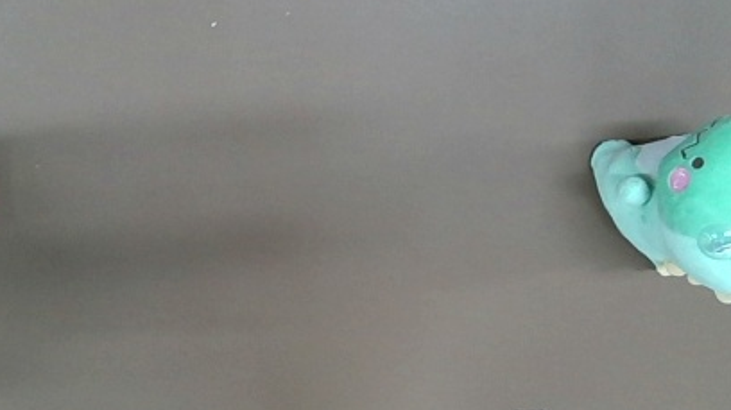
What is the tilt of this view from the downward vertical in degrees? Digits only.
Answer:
16
